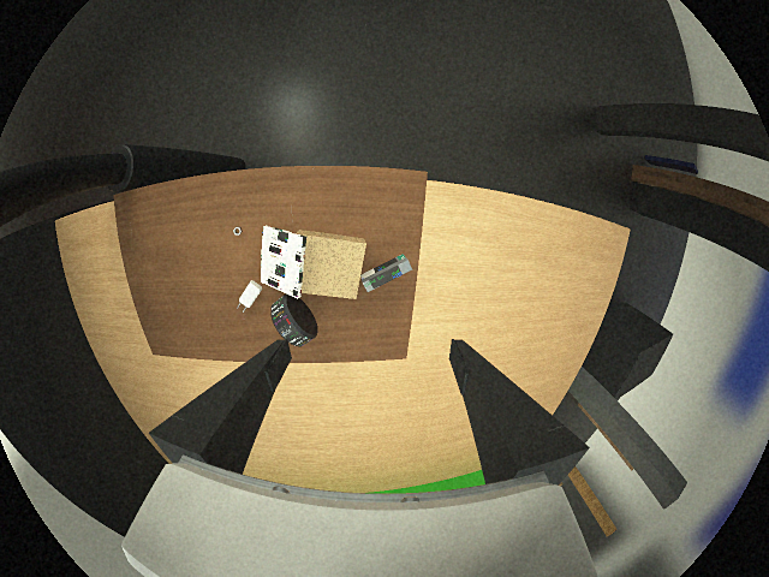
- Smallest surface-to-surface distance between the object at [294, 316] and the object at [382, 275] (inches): 4.1 inches
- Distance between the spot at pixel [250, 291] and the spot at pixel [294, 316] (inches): 4.0 inches
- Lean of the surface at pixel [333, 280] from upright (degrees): 90 degrees
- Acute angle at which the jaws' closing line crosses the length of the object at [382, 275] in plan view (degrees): 24 degrees
